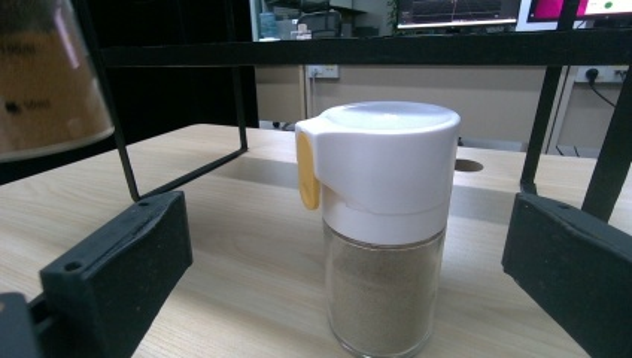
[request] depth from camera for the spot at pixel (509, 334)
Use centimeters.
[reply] 17 cm
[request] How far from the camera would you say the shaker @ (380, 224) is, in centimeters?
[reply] 13 cm
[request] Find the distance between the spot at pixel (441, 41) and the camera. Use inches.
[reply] 7 in
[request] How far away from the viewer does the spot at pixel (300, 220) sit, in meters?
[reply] 0.29 m
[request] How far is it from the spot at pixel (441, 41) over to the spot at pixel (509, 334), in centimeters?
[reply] 16 cm
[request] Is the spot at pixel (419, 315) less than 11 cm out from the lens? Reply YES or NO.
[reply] NO
